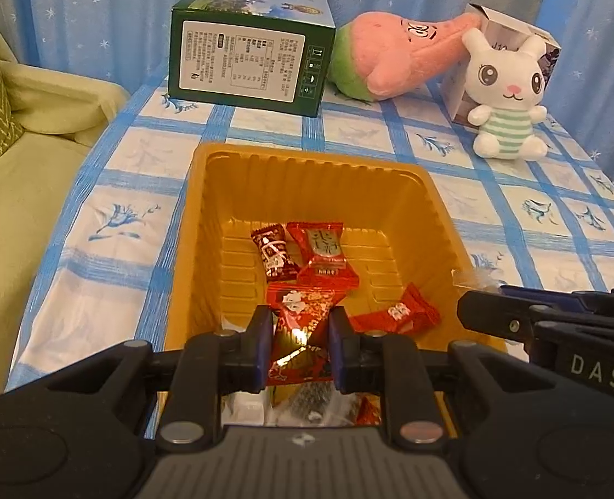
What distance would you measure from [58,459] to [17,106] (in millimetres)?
1203

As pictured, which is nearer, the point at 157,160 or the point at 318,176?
the point at 318,176

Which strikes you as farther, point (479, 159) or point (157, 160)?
point (479, 159)

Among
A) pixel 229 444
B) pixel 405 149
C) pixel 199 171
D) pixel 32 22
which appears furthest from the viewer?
pixel 32 22

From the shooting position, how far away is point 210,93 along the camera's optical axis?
49.6 centimetres

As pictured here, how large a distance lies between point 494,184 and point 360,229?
0.764ft

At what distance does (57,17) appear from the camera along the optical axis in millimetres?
857

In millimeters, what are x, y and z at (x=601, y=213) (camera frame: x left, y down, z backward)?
(-456, -45, -514)

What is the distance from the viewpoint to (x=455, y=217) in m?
0.44

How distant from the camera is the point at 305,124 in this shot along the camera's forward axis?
51.0 centimetres

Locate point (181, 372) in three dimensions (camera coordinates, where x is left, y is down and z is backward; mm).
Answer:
(26, 26, -82)

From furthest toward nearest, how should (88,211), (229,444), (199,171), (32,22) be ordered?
(32,22) > (88,211) > (199,171) > (229,444)

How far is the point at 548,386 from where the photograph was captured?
0.07 metres

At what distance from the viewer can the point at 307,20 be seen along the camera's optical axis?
441 mm

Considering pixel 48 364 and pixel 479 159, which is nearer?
pixel 48 364

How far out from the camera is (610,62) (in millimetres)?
633

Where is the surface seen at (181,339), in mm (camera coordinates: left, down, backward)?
(68, 50, -214)

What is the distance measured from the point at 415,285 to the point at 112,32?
40.08 inches

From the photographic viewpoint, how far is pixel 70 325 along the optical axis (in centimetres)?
26.5

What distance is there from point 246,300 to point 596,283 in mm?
412

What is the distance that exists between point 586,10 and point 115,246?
94.1 cm

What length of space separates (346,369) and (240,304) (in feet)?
0.73

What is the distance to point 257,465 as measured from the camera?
0.06 m
